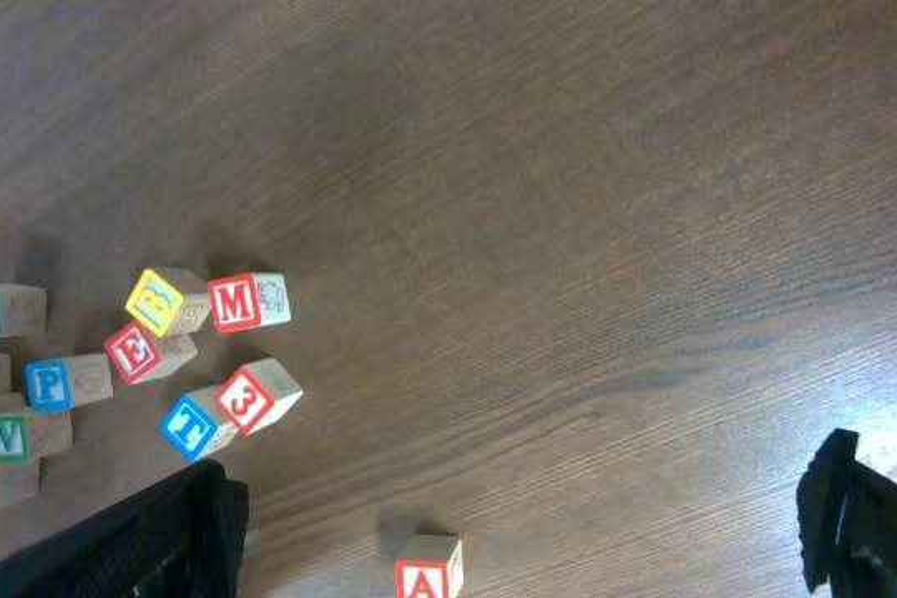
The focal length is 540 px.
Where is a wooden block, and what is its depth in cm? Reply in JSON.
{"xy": [70, 381], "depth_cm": 33.4}
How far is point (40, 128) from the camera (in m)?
0.364
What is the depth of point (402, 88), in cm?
31.6
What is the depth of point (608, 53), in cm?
29.3
